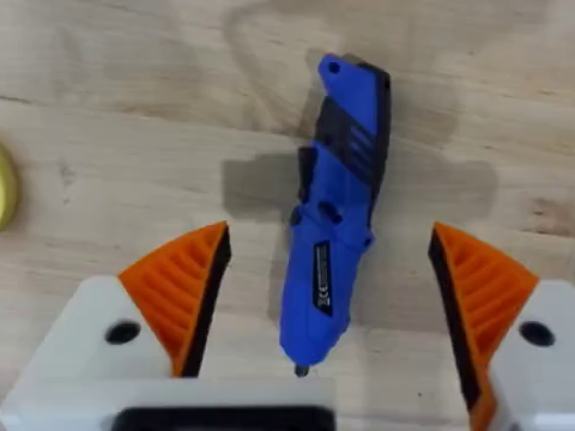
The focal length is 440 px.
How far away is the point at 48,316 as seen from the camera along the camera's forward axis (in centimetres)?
33.7

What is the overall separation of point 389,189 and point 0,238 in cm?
27.1

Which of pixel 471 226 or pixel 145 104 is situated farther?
pixel 471 226

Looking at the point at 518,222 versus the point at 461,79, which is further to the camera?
the point at 518,222

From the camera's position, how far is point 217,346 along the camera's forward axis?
0.344 meters

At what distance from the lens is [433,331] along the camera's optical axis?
0.337 m

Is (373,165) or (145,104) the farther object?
(145,104)

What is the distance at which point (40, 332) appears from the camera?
34.1 centimetres

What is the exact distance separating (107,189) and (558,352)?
0.903 ft

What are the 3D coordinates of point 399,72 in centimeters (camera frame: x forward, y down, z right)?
(27.7, -9.2, 7.2)

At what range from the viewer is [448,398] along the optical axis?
1.173 ft

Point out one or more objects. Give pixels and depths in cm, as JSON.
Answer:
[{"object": "screwdriver", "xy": [337, 204], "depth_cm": 26.4}]

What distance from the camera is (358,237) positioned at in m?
0.273

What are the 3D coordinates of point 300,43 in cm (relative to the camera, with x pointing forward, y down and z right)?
(27.3, -10.8, 0.8)

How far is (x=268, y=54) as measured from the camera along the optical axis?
275mm

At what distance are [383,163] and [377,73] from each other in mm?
54

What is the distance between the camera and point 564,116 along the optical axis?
0.283m

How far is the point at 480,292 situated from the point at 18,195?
294 mm
